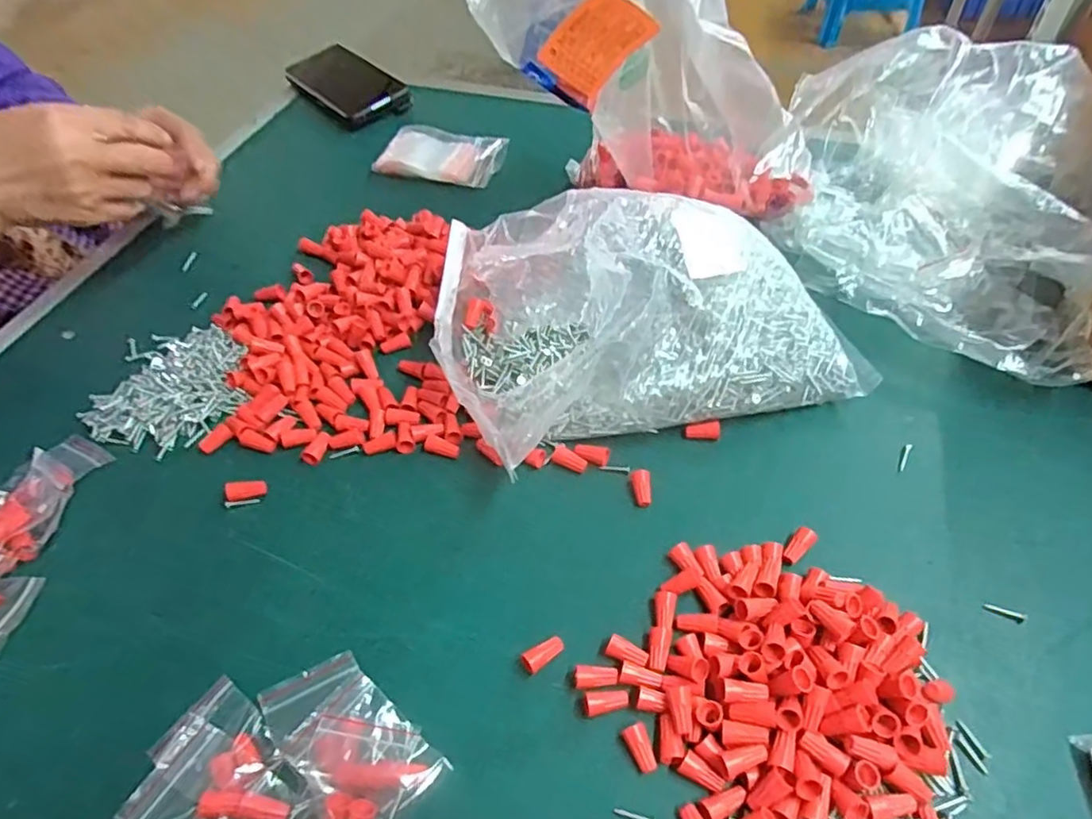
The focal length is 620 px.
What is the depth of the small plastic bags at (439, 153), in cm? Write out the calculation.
Opposite edges: (385, 147), (502, 164)
Actual span ≈ 11.5 cm
Span in pixels = √((502 − 385)² + (164 − 147)²) = 118 px
Distance = focal length × actual span / span in pixels = 620 × 11.5 / 118 = 60.4 cm
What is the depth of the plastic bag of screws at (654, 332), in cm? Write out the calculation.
Opposite edges: (435, 357), (800, 278)
Actual span ≈ 25.3 cm
Span in pixels = √((800 − 435)² + (357 − 278)²) = 373 px
Distance = focal length × actual span / span in pixels = 620 × 25.3 / 373 = 42.1 cm
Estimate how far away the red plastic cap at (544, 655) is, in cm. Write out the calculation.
Opposite edges: (522, 666), (564, 643)
Actual span ≈ 2.6 cm
Span in pixels = √((564 − 522)² + (666 − 643)²) = 48 px
Distance = focal length × actual span / span in pixels = 620 × 2.6 / 48 = 33.6 cm
